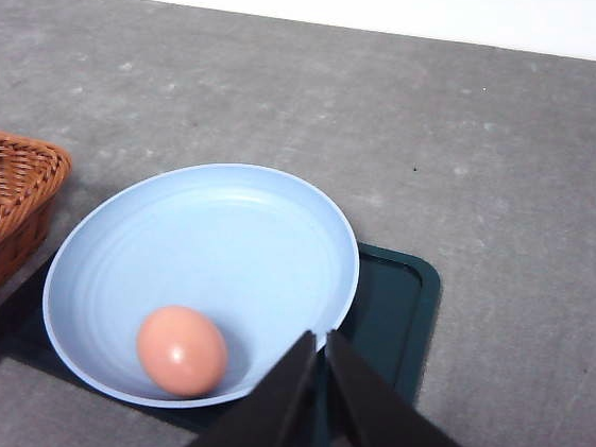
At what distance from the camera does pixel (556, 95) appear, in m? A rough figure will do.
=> 0.52 m
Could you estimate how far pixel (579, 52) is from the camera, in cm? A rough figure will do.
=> 58 cm
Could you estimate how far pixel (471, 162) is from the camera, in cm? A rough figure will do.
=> 44 cm
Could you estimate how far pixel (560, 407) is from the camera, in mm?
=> 268 mm
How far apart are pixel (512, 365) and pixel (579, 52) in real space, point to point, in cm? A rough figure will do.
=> 46 cm
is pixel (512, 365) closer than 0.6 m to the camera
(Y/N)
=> Y
